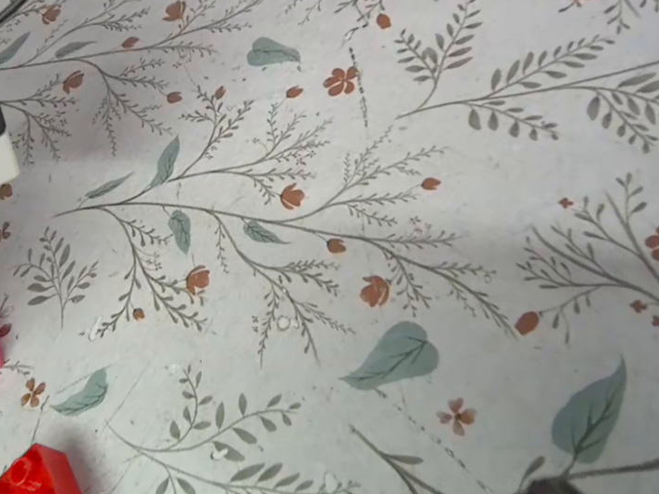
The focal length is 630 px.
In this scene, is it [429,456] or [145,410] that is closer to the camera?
[429,456]

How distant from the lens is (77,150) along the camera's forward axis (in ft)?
1.08

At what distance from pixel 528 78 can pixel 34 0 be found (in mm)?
335

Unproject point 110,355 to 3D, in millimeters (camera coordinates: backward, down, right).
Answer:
(-269, 44, -97)

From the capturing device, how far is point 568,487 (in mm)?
100

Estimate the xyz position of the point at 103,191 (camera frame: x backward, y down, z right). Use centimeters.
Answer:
(-30.9, -2.7, -11.8)

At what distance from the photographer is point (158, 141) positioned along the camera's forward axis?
31.3cm

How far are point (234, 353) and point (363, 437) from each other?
5.8 centimetres

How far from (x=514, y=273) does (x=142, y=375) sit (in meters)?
0.15

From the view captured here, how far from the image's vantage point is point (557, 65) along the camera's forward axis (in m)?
0.27

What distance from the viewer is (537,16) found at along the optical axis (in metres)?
0.28

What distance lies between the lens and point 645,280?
22.8 cm

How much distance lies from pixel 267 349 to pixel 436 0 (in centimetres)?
17.3

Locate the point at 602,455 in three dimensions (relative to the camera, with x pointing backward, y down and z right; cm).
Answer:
(-21.1, 5.5, 7.8)

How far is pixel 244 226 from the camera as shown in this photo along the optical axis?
0.28m

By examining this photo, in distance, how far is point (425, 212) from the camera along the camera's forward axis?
0.845 ft

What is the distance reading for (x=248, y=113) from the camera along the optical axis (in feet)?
1.00

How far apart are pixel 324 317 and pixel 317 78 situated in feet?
0.37

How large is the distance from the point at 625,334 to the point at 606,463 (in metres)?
0.04
